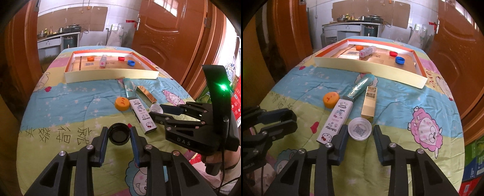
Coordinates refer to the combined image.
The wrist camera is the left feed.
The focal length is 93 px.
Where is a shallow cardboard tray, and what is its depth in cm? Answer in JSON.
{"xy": [111, 75], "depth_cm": 24.6}
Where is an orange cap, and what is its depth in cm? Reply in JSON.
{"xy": [122, 104], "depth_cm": 18.1}
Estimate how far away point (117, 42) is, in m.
1.291
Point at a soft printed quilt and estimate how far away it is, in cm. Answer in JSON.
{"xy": [68, 105], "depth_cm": 16.5}
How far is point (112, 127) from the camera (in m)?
0.120
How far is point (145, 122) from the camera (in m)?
0.159
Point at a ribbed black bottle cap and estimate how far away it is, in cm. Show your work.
Pixel: (119, 136)
Endpoints: (119, 122), (119, 145)
Span in pixels = 145 - 122 = 23 px
True span ≈ 3.1 cm
Depth = focal length × true span / span in pixels = 93 × 3.1 / 23 = 12.5 cm
